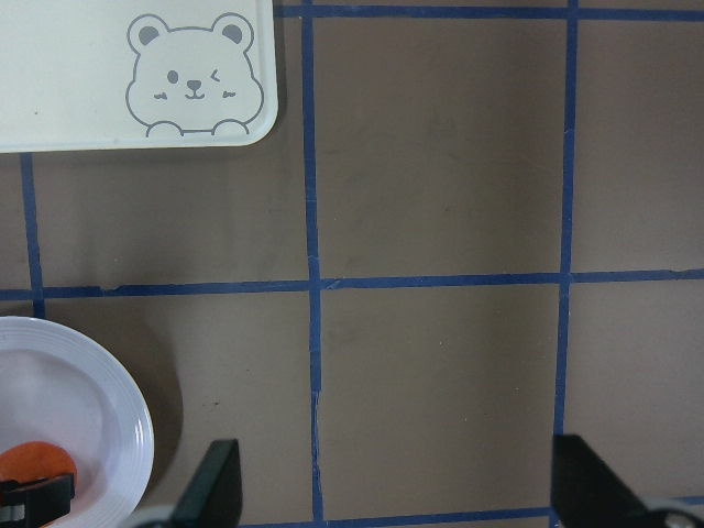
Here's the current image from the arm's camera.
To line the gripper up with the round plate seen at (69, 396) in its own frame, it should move 0.271 m to the left and 0.096 m down.
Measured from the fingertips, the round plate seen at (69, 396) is 0.410 m away.
